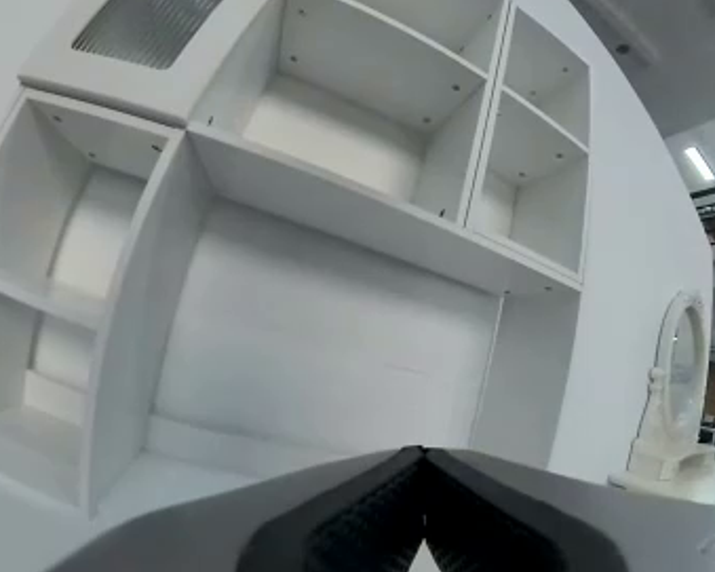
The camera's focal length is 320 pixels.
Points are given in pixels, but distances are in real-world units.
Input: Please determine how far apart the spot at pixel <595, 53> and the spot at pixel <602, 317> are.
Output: 124.0 cm
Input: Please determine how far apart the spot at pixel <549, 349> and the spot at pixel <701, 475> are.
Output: 121.7 cm
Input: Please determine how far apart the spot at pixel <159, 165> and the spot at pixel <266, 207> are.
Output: 25.1 cm
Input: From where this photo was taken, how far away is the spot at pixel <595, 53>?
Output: 100.7 cm
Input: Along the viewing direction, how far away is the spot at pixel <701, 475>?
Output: 70.5 cm
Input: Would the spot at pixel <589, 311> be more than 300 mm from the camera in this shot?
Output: Yes
